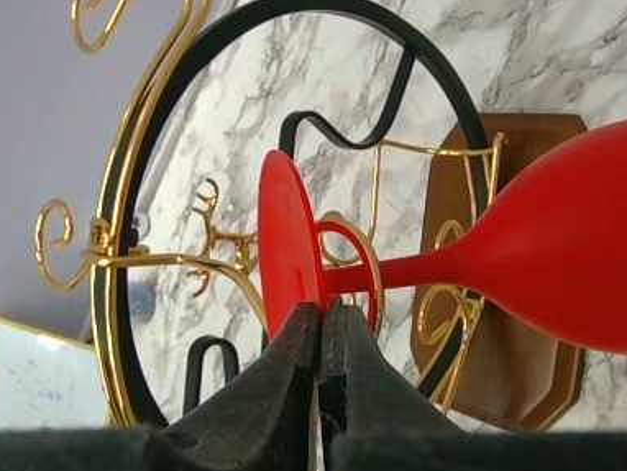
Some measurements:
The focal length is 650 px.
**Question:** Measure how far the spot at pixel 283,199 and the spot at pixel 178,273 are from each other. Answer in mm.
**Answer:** 642 millimetres

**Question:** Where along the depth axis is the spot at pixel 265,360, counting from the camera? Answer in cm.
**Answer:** 10.8 centimetres

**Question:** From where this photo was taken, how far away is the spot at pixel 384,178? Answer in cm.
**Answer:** 53.7 centimetres

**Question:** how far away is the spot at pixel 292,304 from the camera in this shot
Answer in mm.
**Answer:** 174 millimetres

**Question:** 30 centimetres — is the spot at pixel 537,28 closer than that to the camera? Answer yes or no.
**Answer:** No

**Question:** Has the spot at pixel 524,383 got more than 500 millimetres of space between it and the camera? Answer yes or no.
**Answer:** No

